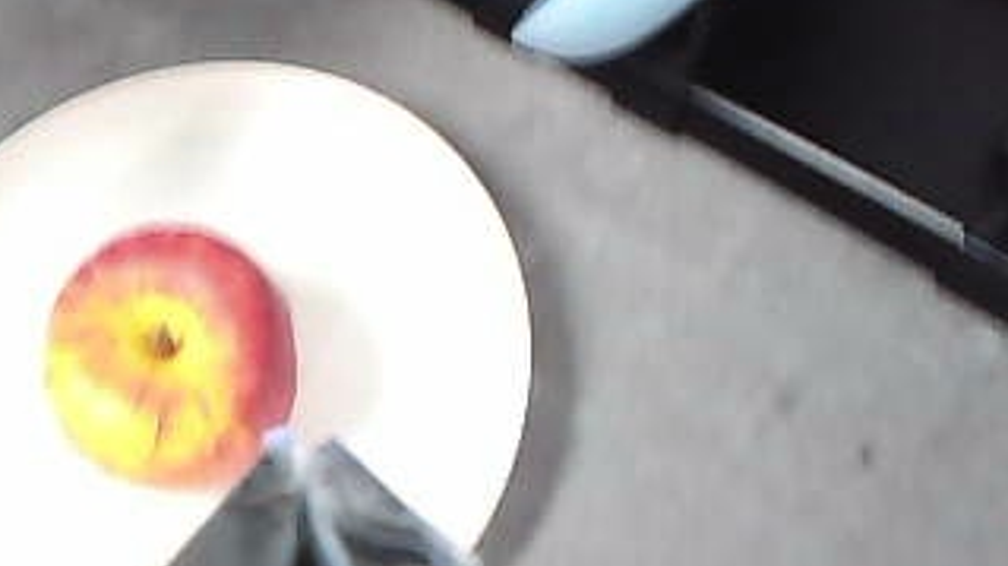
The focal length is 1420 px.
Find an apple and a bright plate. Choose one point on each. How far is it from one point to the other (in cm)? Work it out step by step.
Apple: pixel (172, 339), depth: about 37.2 cm
Bright plate: pixel (11, 545), depth: about 40.7 cm
Gap in the image plane: about 7.9 cm
Depth gap = 40.7 - 37.2 = 3.5 cm
Distance = sqrt(gap in the image plane^2 + depth gap^2) = sqrt(7.9^2 + 3.5^2) = 8.6 cm
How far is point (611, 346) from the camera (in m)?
0.415
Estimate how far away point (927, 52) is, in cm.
43.9
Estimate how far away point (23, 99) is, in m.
0.497
